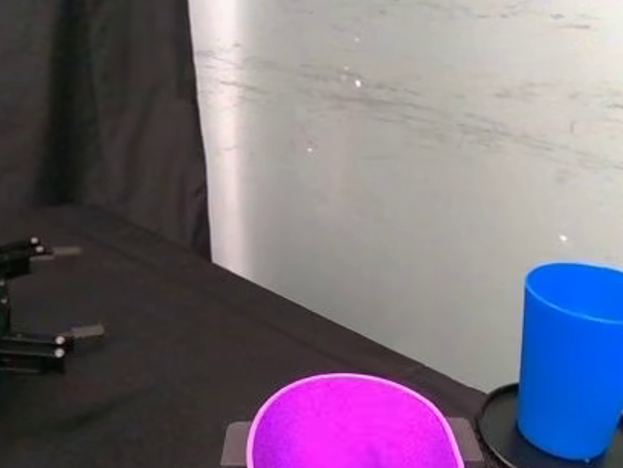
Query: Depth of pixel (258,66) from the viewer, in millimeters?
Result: 988 millimeters
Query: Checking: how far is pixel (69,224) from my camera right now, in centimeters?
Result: 81.3 centimeters
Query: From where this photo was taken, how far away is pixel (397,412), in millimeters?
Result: 161 millimeters
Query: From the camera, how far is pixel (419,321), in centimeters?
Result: 90.9 centimeters
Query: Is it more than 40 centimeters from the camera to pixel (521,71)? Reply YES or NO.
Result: YES
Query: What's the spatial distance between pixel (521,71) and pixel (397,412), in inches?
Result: 25.0 inches
